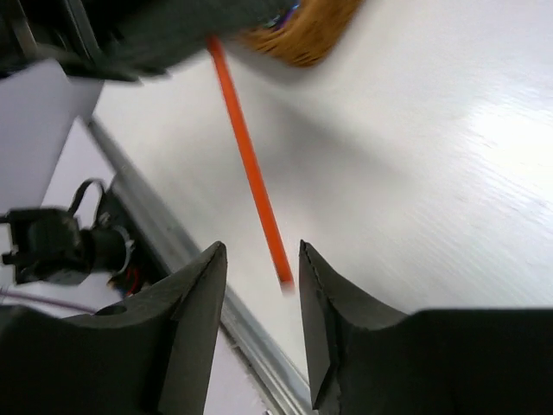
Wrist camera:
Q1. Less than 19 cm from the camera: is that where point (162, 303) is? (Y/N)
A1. Y

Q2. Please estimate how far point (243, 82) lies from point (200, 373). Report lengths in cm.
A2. 34.2 cm

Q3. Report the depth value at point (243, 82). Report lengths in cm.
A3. 37.9 cm

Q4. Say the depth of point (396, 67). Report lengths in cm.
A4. 27.9 cm

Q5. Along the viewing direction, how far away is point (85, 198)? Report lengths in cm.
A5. 57.1 cm

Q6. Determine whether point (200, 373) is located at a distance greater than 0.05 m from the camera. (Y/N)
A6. Y

